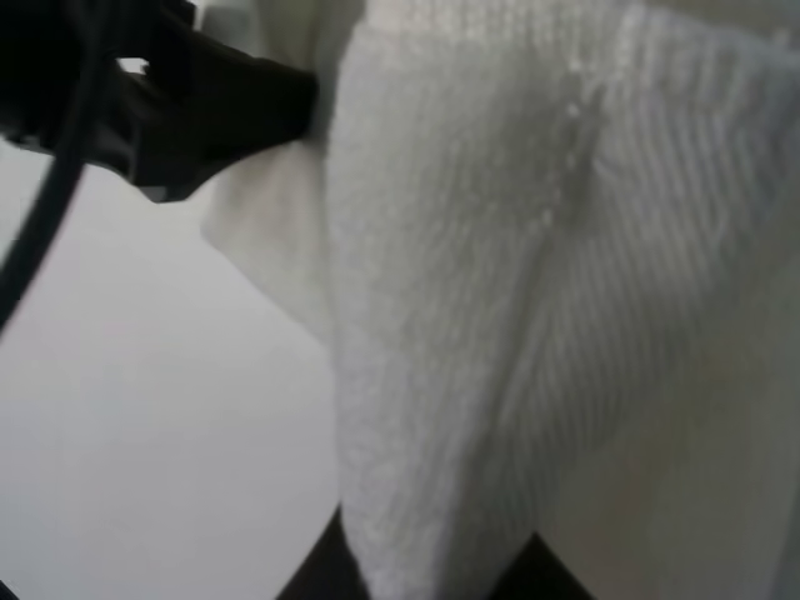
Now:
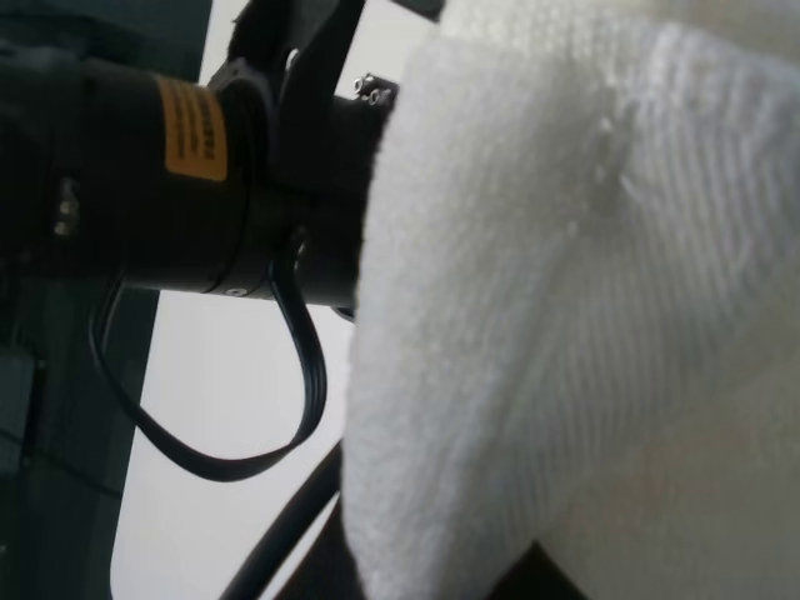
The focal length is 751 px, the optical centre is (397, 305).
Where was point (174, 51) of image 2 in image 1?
out of view
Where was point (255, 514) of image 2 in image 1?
[32, 386]
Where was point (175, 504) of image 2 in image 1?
out of view
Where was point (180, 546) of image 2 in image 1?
out of view
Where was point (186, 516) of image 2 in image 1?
out of view
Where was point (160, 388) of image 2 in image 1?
out of view
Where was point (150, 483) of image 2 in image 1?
out of view
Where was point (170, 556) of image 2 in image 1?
out of view
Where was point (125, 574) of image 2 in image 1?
out of view
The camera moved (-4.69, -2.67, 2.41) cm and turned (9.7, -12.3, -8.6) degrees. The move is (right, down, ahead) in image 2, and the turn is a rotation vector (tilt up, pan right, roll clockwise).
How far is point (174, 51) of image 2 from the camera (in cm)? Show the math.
In image 1: out of view, so can't triangulate
Estimated depth ~ 196.6 cm
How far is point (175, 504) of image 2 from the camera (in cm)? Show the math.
In image 1: out of view, so can't triangulate
Estimated depth ~ 60.8 cm
